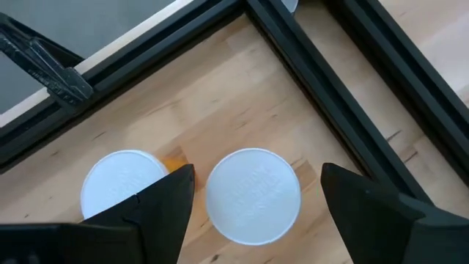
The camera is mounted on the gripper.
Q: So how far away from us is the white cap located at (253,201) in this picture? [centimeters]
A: 10.3 cm
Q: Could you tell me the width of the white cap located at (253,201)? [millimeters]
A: 41 mm
